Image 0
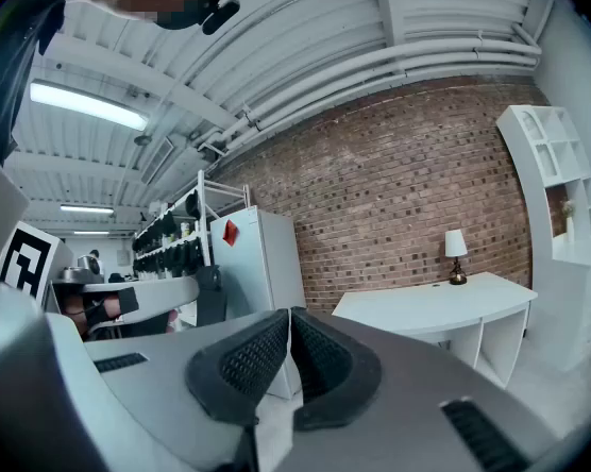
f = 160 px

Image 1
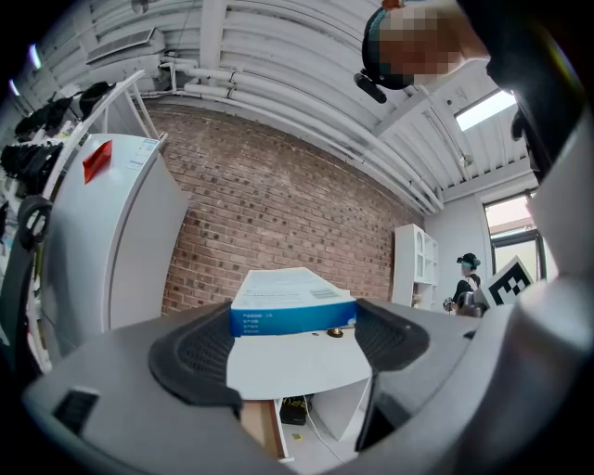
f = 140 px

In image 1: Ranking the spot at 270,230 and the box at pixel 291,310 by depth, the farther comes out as the spot at 270,230.
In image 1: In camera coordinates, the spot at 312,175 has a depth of 127.8 centimetres.
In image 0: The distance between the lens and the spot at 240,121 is 129.1 centimetres.
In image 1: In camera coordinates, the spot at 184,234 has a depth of 80.1 centimetres.
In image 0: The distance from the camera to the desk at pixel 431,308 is 73.6 centimetres.
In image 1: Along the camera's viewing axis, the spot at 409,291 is 120.1 centimetres out.
